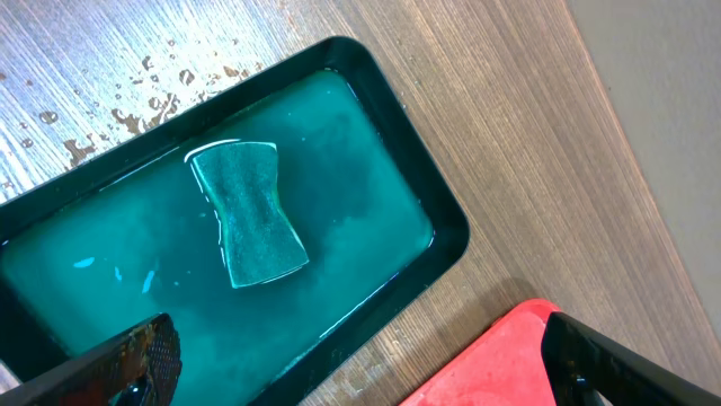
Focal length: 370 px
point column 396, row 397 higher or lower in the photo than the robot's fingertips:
lower
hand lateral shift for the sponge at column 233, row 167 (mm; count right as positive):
-81
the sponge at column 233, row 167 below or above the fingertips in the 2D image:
above
